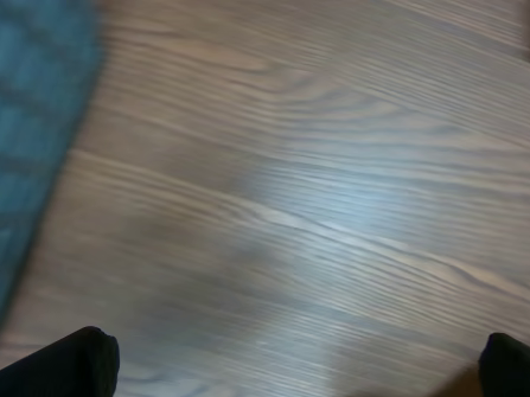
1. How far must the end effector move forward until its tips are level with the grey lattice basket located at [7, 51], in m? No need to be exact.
0.14 m.
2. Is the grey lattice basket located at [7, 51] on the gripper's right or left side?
Left, that's it.
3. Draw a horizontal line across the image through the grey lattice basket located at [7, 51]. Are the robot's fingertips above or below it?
The robot's fingertips appear below the grey lattice basket located at [7, 51] in the image.
